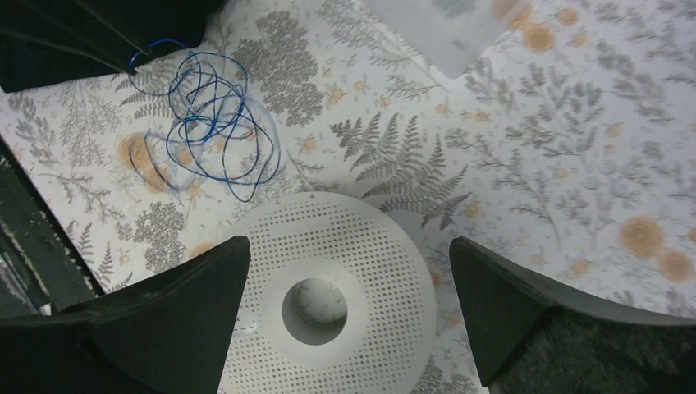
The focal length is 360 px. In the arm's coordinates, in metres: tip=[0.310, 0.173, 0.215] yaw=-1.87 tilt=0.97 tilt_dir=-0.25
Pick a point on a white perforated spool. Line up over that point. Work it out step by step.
White perforated spool: pixel (322, 237)
Going straight down, the gripper lands at: (364, 240)
Error right in the picture ≈ -0.035 m
Error up in the picture ≈ 0.002 m
Picture right, in the arm's axes = (cos(yaw), sin(yaw)) = (cos(-1.87), sin(-1.87)) = (-0.295, -0.956)
Picture up, in the arm's axes = (-sin(yaw), cos(yaw)) = (0.956, -0.295)
Move = error right × picture right + error up × picture up = -0.035 × (-0.295, -0.956) + 0.002 × (0.956, -0.295) = (0.012, 0.033) m
New position = tip + move = (0.310, 0.173) + (0.012, 0.033) = (0.322, 0.206) m
Length of the move = √(0.012² + 0.033²) = 0.035 m
Lined up already (within 0.02 m)? 0.035 ≥ 0.02, so no
